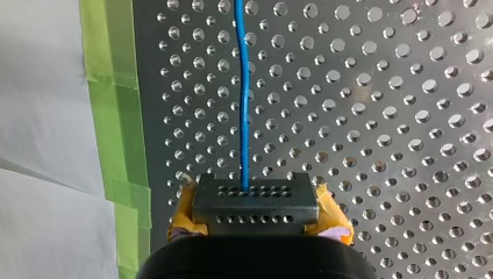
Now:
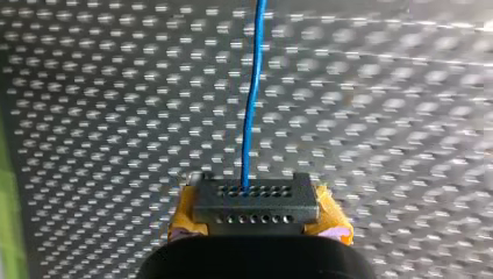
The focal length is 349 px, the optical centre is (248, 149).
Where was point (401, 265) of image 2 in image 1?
out of view
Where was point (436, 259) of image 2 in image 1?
out of view
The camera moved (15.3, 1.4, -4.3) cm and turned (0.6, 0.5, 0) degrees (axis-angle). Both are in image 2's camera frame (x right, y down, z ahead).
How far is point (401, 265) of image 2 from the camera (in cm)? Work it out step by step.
Match in image 1: out of view, so can't triangulate
Depth by eye ≈ 26.8 cm
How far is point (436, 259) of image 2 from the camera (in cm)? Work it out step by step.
Match in image 1: out of view, so can't triangulate
Depth by eye ≈ 25.8 cm
